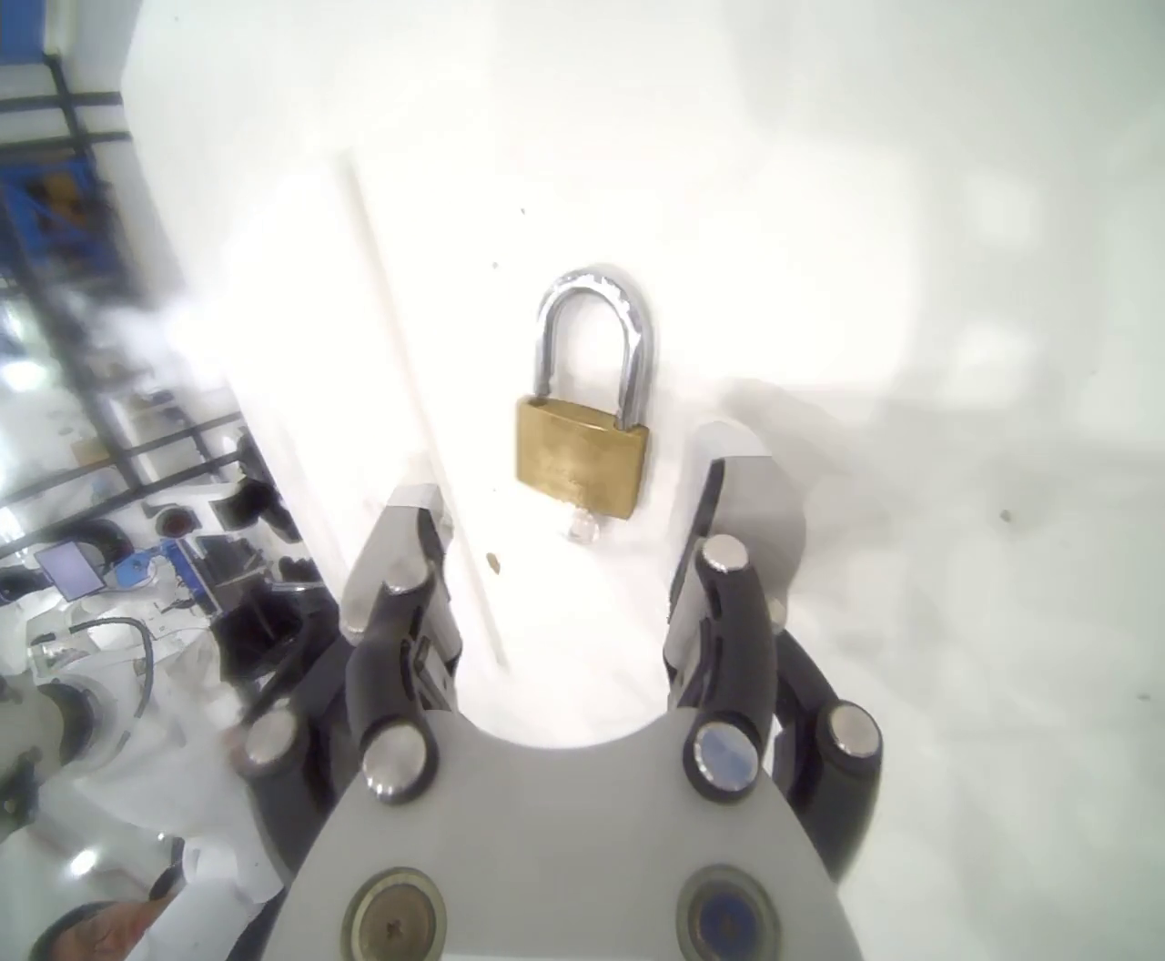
the brass padlock at (580, 455) span = 7.3 cm
the brass padlock at (580, 455) distance from viewpoint = 14.1 cm
